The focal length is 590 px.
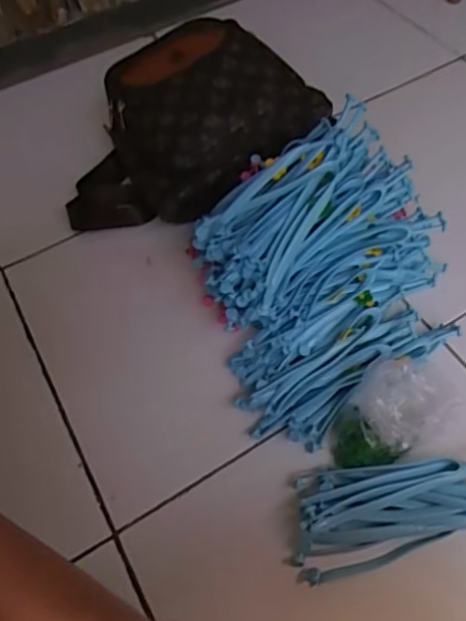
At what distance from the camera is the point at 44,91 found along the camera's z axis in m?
1.001

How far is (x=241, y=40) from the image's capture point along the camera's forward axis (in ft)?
2.431

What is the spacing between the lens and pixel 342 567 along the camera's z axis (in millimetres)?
545

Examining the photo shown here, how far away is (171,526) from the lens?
0.596m

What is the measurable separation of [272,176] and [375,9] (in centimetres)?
60.6

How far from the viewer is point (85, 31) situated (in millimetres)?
975

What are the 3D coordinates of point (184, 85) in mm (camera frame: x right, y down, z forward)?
(-59, -281, 741)

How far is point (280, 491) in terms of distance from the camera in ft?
1.942

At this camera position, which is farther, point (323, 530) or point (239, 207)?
point (239, 207)

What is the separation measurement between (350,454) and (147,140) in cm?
45.7

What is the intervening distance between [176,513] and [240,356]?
0.559 feet

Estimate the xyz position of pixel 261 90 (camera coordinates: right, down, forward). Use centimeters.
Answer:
(3.7, -26.8, 71.3)

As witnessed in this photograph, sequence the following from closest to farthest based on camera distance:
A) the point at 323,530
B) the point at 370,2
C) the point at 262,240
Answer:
the point at 323,530 < the point at 262,240 < the point at 370,2

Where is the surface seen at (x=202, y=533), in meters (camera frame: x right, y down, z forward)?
(-0.027, 0.213, 0.586)

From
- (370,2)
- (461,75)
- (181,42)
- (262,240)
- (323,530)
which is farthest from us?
(370,2)

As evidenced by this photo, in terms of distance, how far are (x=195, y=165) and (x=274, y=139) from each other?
103mm

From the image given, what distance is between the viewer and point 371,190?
59.7 centimetres

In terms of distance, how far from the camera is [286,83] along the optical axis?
2.369 ft

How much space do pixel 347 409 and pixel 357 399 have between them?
14 mm

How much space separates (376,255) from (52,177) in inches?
25.87

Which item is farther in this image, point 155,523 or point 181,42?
point 181,42

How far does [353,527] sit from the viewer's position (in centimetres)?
54.7

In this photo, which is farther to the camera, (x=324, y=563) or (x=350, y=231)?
(x=350, y=231)
